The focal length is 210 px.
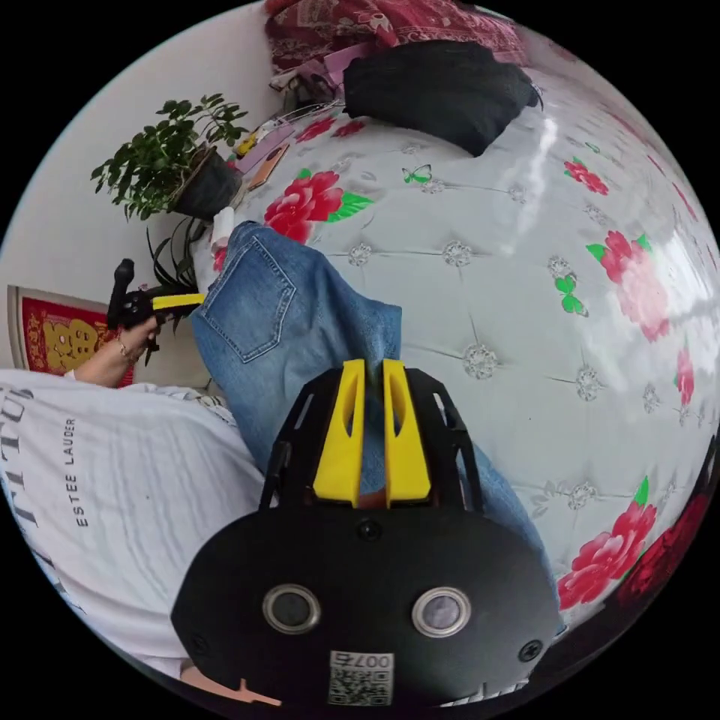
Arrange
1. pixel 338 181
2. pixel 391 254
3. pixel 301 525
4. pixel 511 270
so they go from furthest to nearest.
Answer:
pixel 338 181
pixel 391 254
pixel 511 270
pixel 301 525

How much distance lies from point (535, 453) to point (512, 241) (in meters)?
0.194

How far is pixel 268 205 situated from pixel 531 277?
444 mm

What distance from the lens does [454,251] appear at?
17.6 centimetres

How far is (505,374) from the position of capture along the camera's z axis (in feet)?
0.501

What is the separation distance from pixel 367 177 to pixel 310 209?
3.77 inches

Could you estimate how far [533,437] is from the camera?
13.7 centimetres

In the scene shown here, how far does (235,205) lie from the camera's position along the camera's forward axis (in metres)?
0.376

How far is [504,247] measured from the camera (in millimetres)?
155

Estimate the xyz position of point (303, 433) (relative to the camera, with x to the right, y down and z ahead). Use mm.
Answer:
(-22, 25, 77)

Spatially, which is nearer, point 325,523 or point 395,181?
point 325,523

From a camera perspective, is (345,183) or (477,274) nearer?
(477,274)

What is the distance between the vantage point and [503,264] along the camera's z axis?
15.5 centimetres

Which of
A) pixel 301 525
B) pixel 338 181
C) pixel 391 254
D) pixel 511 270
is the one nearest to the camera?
pixel 301 525

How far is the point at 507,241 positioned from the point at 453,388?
6.02 inches

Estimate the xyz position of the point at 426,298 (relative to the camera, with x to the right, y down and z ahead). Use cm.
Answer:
(6.1, -6.5, 18.6)

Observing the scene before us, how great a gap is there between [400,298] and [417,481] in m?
0.171

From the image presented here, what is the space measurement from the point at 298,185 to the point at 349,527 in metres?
0.452

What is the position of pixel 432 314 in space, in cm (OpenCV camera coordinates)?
(6.5, -4.9, 18.2)

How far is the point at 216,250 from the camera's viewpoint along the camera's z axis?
1.195 feet

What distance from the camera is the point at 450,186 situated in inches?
7.05

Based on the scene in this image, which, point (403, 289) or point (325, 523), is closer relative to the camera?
point (325, 523)

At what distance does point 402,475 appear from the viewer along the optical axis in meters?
0.063
